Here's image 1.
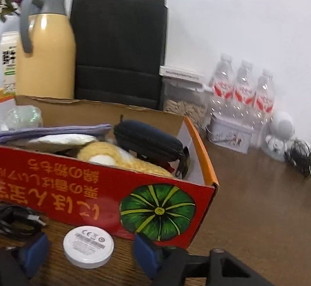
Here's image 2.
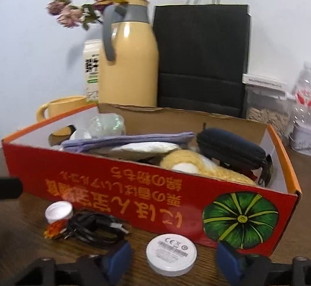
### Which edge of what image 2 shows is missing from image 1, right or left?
Left

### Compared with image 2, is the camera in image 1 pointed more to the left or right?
Right

